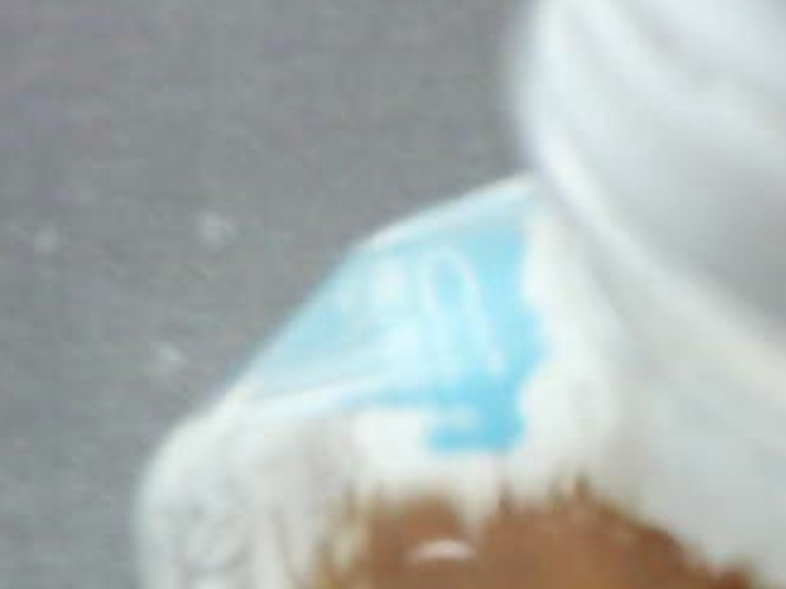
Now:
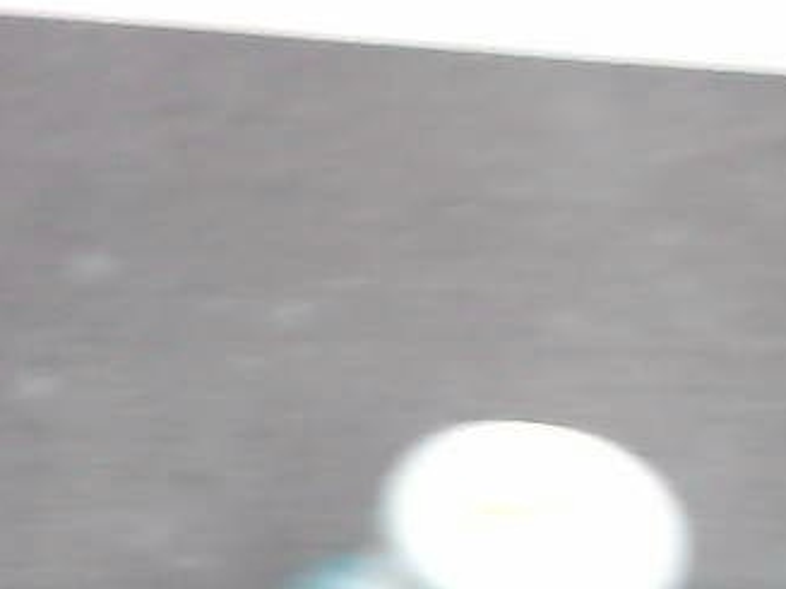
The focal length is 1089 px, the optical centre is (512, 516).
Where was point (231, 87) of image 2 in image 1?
[342, 16]
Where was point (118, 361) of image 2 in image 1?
[246, 324]
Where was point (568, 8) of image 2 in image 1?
out of view
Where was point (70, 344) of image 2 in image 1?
[198, 310]
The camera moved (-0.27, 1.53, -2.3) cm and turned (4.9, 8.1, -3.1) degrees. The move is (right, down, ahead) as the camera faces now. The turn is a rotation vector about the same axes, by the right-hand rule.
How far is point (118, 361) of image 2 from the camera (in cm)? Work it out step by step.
Same point in image 1: (246, 324)
Lens distortion: small
Corrected for the turn = (246, 324) rotated by (-4.9, -8.1, 3.1) degrees = (89, 394)
Shift in y = 394 − 361 = 33 px
Pixels from centre = 394 − 516 = -122 px
Depth = (focal length × move down − pixels from centre × move ahead) ÷ shift = (1089 × 1.53 − (-122) × (-2.3)) ÷ 33 = (1666.17 − 280.6) ÷ 33 = 1385.57 ÷ 33 = 42.0 cm
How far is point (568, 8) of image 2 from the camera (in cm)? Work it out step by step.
Same point in image 1: out of view, so can't triangulate
Depth by eye ≈ 61.4 cm
